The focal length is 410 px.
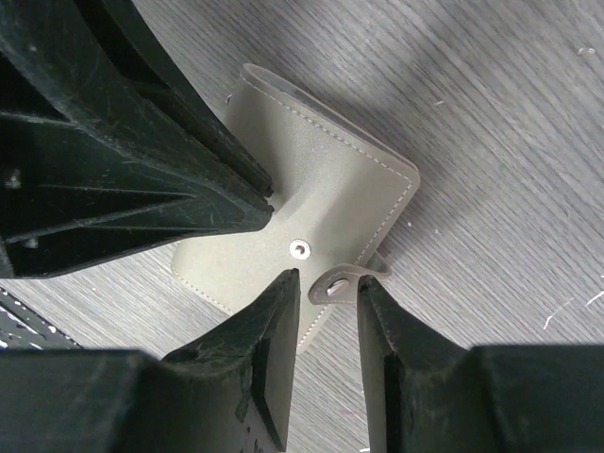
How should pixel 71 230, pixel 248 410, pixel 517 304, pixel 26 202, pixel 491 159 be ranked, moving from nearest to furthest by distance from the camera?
pixel 248 410
pixel 26 202
pixel 71 230
pixel 491 159
pixel 517 304

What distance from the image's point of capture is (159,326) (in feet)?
0.820

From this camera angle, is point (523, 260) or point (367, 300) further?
point (523, 260)

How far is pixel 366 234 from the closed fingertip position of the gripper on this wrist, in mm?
24

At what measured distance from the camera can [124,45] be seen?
97 millimetres

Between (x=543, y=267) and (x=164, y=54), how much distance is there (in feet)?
0.521

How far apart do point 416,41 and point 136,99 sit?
95 mm

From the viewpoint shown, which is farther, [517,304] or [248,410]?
[517,304]

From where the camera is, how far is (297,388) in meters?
0.242

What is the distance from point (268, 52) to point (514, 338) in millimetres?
165

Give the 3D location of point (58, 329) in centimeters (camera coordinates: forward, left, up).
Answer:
(28.3, 16.2, -6.9)

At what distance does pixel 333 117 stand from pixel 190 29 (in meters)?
0.065

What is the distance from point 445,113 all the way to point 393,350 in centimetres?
10.2

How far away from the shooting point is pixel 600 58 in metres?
0.123

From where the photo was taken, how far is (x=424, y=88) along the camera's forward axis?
144 millimetres

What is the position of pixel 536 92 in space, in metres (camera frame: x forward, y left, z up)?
(0.133, -0.080, 0.046)

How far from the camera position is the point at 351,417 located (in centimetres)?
24.1

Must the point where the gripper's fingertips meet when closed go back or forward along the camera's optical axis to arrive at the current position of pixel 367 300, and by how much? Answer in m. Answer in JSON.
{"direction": "back", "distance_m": 0.038}

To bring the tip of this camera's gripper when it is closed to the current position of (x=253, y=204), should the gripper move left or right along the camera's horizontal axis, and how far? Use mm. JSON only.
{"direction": "left", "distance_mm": 25}

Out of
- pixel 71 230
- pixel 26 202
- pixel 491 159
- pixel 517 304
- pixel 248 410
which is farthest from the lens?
pixel 517 304

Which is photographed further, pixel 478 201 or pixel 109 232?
pixel 478 201

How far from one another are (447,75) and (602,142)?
59 mm

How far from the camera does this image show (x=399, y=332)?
0.087 metres

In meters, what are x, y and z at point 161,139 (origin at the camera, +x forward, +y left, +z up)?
(0.098, 0.032, 0.020)

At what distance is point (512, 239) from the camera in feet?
0.525

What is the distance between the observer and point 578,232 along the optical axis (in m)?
0.151

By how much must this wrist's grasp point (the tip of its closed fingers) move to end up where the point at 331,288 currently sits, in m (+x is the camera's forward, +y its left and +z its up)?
(0.010, -0.003, -0.004)
